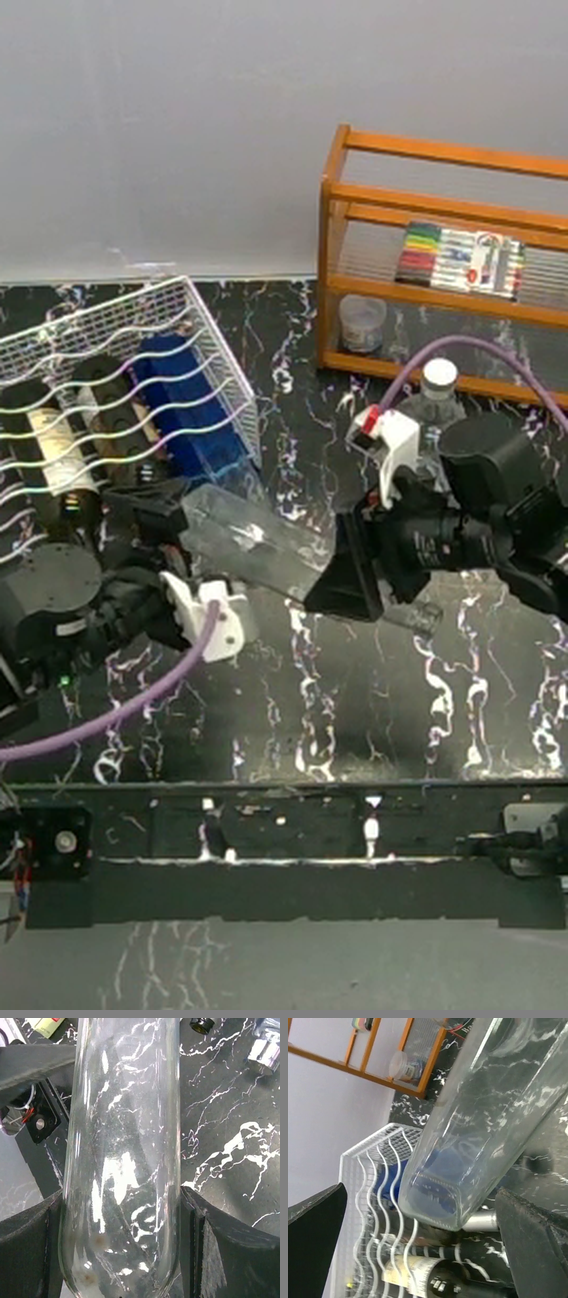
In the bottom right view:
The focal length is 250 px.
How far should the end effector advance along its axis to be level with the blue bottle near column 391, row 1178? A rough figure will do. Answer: 21 cm
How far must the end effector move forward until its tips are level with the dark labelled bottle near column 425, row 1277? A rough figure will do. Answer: 2 cm
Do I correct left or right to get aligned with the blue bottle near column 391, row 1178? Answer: left
